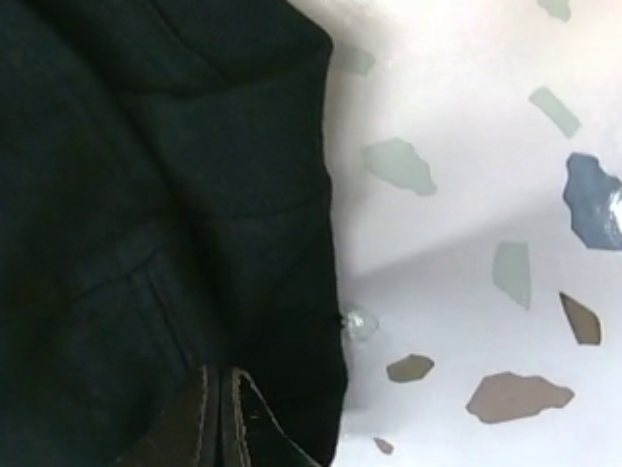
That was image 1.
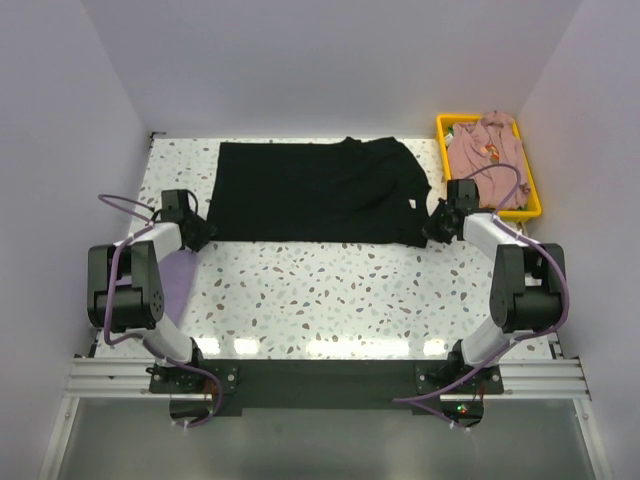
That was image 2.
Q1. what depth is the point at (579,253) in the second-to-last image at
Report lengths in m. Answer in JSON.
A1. {"answer_m": 0.154}

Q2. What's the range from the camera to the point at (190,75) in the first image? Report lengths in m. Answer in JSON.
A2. {"answer_m": 0.153}

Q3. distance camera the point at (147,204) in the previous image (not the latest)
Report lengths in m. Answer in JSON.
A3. {"answer_m": 0.158}

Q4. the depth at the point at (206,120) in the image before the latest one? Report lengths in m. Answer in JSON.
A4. {"answer_m": 0.152}

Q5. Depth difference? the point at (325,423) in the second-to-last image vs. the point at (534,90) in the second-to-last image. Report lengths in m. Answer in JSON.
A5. {"answer_m": 0.023}

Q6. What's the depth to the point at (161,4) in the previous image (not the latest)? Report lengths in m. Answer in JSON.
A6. {"answer_m": 0.151}

